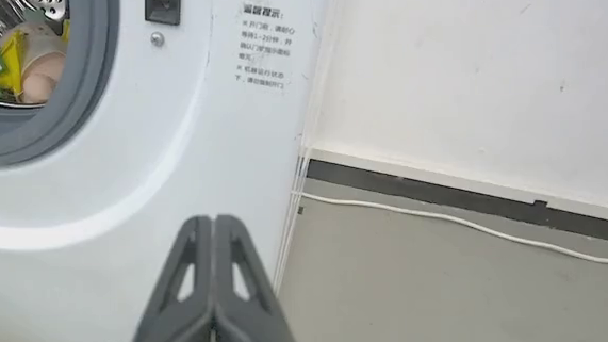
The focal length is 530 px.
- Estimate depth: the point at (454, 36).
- ~32.6 inches.
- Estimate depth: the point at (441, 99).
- ~34.8 inches.
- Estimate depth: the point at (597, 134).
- ~34.7 inches.
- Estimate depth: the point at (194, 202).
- ~14.6 inches.
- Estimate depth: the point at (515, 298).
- ~32.9 inches.
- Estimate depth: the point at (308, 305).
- ~29.9 inches.
